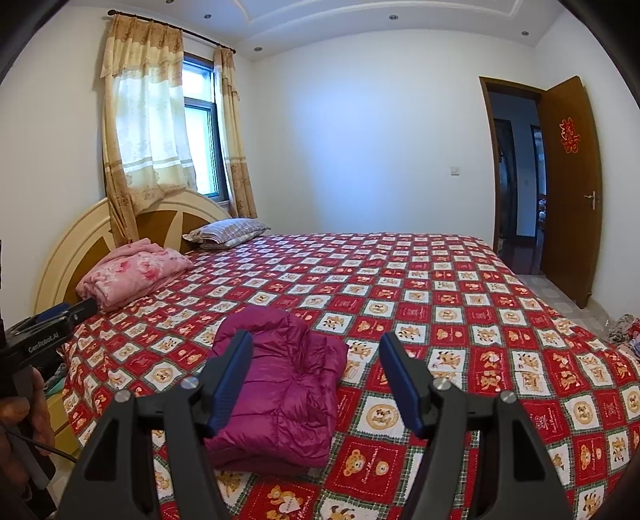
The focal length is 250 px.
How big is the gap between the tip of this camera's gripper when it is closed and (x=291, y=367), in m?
0.279

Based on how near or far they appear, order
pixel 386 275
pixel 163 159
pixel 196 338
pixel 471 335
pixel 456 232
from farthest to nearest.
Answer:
1. pixel 456 232
2. pixel 163 159
3. pixel 386 275
4. pixel 196 338
5. pixel 471 335

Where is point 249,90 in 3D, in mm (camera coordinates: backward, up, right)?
(-2087, 2019, -697)

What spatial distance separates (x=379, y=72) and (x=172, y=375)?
2741 mm

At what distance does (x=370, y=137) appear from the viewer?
205.4 centimetres

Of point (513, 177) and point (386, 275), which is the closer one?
point (386, 275)

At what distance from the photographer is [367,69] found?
1.770 m

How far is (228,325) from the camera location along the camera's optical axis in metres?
0.446

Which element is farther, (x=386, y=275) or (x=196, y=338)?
(x=386, y=275)

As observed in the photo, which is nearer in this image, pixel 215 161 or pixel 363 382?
pixel 363 382

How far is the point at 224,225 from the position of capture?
163.4 cm

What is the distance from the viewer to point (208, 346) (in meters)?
0.553

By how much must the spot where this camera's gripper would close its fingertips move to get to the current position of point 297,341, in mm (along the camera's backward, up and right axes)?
(-286, -81, -28)

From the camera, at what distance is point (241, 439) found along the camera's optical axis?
0.734ft

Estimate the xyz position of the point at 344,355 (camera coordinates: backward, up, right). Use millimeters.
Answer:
(-445, -157, 61)

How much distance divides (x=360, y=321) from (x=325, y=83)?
2468 millimetres

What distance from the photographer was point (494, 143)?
63.52 inches

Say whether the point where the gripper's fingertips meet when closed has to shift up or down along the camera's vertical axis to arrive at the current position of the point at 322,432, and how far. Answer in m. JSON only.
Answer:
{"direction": "down", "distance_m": 0.165}

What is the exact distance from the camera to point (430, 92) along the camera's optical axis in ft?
5.460

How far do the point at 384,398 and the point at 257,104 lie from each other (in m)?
2.940

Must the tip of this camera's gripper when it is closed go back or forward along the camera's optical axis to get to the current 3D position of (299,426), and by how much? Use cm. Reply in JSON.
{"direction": "forward", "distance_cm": 13.4}

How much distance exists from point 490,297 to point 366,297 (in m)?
0.391

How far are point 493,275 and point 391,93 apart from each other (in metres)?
2.065

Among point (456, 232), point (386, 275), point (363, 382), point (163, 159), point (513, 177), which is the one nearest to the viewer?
point (363, 382)

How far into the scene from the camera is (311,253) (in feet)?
4.055

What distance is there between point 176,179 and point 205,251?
56.9 cm

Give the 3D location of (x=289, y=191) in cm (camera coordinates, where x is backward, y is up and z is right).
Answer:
(-251.6, 87.8, -24.4)
